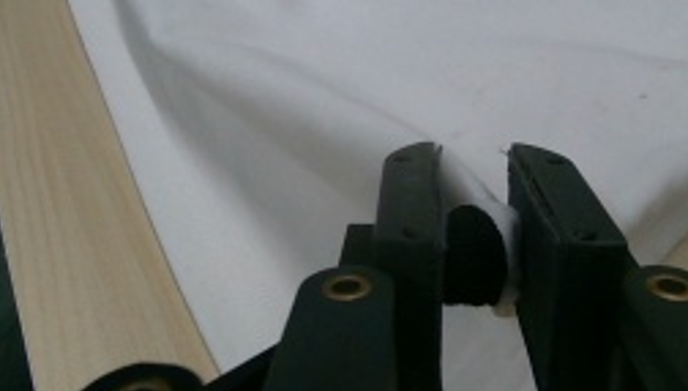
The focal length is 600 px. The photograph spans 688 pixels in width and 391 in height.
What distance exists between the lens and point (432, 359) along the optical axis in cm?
7.7

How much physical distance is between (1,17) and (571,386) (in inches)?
10.24

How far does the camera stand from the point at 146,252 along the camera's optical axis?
0.18m

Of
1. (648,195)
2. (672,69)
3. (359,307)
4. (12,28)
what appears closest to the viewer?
(359,307)

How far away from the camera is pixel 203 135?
19.1 centimetres

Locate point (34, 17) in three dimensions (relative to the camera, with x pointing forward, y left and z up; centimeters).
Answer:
(24.8, 12.3, 7.1)

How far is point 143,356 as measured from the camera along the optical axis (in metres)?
0.16

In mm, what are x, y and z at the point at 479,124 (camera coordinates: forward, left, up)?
(161, -38, 20)

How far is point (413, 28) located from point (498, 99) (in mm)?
41

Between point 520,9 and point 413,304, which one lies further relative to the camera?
point 520,9

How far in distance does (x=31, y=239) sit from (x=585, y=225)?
16.9cm

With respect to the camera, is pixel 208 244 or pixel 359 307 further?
pixel 208 244

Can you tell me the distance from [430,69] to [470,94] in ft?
0.05

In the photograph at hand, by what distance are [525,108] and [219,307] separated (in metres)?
0.10

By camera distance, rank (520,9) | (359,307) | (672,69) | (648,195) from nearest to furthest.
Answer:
(359,307) < (648,195) < (672,69) < (520,9)

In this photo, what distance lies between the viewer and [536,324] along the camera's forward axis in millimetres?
81

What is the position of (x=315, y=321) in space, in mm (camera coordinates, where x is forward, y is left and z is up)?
(66, 3, -14)

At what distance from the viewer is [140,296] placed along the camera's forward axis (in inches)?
6.79

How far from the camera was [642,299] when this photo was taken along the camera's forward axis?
0.07m

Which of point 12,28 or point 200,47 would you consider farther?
point 12,28

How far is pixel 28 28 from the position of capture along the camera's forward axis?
0.24 metres

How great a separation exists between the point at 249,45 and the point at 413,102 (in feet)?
0.19

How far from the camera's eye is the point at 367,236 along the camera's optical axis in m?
0.09
